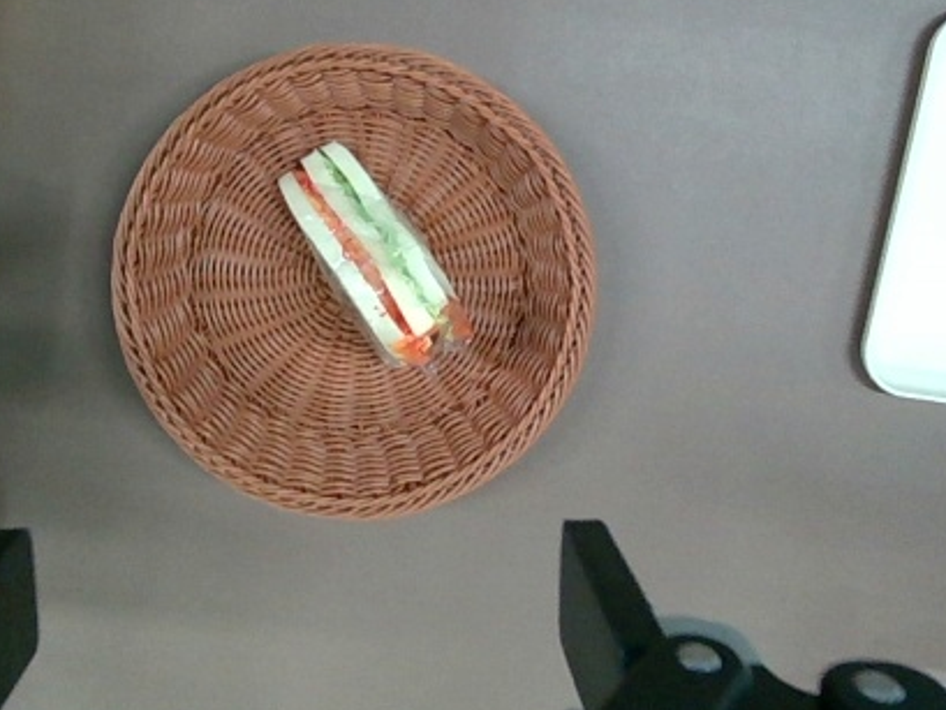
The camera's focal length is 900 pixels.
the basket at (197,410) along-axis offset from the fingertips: 38.7 cm.
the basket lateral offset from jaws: Left 12.8 cm.
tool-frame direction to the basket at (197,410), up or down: Down.
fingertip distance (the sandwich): 33.8 cm.
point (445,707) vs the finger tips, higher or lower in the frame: Lower.
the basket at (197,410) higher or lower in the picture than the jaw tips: Higher.
